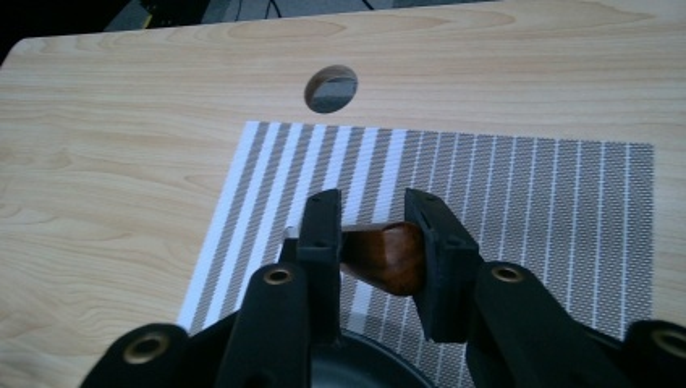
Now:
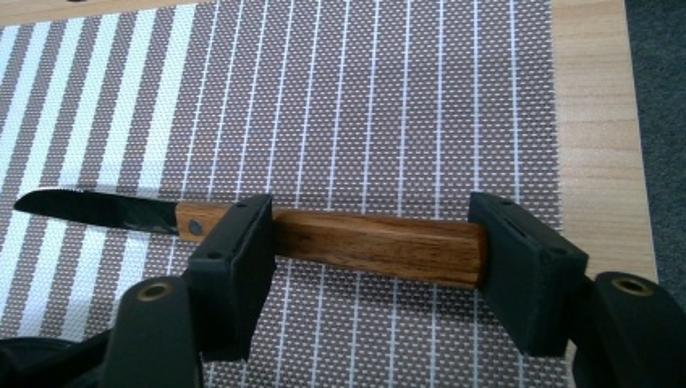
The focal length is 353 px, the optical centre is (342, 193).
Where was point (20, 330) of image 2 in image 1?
hidden
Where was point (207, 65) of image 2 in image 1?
[415, 173]
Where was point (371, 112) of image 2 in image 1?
[527, 223]
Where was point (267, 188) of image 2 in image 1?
hidden
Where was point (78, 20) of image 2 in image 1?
[322, 126]
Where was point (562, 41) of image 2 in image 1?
[660, 199]
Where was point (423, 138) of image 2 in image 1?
[561, 247]
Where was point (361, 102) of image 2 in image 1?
[521, 216]
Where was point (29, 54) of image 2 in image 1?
[288, 143]
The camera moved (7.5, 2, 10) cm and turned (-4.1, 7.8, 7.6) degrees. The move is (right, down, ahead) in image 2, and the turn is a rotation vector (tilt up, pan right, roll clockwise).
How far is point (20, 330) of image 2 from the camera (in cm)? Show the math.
Same point in image 1: hidden, so can't triangulate
Depth ≈ 14.8 cm
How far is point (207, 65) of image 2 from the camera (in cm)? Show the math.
Same point in image 1: (415, 173)
Lens distortion: small
Without the rotation = (415, 173) rotated by (4.1, -7.8, -7.6) degrees = (362, 142)
Disparity in x = 362 - 207 = 155 px
Pixels from centre = 362 - 342 = 20 px
Depth = (focal length × move right - pixels from centre × move ahead) / disparity = (353 × 7.5 - 20 × 10) / 155 = (2647.5 - 200) / 155 = 2447.5 / 155 = 15.8 cm
